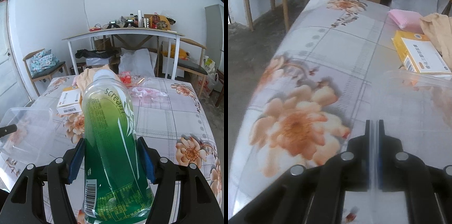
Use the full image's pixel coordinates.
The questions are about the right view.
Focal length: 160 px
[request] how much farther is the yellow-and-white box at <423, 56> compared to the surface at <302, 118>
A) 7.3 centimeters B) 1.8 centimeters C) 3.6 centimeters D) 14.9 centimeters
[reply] C
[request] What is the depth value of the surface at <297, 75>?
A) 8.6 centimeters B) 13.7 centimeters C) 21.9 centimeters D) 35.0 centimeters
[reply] C
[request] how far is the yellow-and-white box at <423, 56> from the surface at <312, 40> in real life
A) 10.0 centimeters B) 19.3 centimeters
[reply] B
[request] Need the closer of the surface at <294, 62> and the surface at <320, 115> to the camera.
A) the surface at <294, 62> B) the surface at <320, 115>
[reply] B
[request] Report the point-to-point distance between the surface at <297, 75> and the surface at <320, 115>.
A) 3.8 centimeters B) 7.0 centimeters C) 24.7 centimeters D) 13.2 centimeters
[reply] B
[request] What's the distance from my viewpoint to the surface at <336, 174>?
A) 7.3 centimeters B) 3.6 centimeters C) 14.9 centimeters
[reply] A
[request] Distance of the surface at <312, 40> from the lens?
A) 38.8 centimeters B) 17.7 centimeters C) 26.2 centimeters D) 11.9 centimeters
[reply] C
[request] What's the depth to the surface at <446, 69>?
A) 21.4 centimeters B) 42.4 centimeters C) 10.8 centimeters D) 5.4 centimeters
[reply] A
